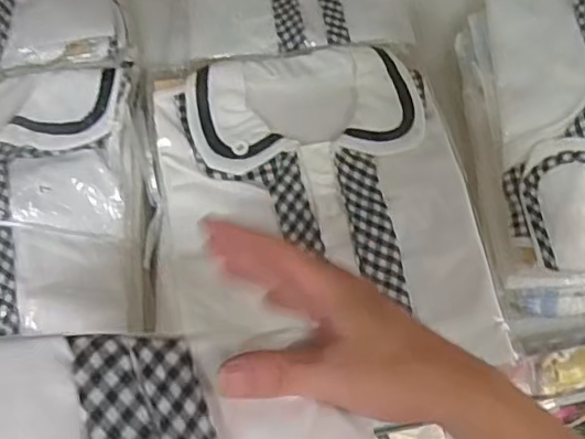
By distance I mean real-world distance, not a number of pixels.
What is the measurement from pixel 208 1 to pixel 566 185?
40.9cm

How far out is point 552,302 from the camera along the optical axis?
1.752ft

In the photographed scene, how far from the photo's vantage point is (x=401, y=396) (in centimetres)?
30.0

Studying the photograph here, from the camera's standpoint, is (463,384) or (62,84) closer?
(463,384)

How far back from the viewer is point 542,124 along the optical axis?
0.536 meters

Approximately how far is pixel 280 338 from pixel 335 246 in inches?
6.18

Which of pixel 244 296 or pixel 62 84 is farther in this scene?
pixel 62 84

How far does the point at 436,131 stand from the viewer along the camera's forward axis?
52.2cm

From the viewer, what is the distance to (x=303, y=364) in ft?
0.962

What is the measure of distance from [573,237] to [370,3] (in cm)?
33.4

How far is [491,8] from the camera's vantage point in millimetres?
590

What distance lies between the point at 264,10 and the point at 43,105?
26.4 centimetres

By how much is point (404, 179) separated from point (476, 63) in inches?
6.71

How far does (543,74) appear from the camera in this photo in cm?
55.5

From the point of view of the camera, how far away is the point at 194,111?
52.2cm

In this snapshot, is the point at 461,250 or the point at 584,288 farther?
the point at 584,288

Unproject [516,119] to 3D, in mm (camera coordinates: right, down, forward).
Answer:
(188, -84, 544)

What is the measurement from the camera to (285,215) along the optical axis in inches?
18.76

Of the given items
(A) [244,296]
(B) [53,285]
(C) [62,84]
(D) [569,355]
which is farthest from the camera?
(D) [569,355]

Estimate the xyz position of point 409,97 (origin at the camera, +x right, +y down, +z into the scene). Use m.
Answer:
(0.096, -0.100, 0.535)

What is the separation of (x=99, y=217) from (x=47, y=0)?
10.21 inches

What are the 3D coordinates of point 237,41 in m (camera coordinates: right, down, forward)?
(-0.056, -0.182, 0.669)

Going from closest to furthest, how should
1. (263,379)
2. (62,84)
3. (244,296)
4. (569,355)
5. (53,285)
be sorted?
1. (263,379)
2. (244,296)
3. (53,285)
4. (62,84)
5. (569,355)
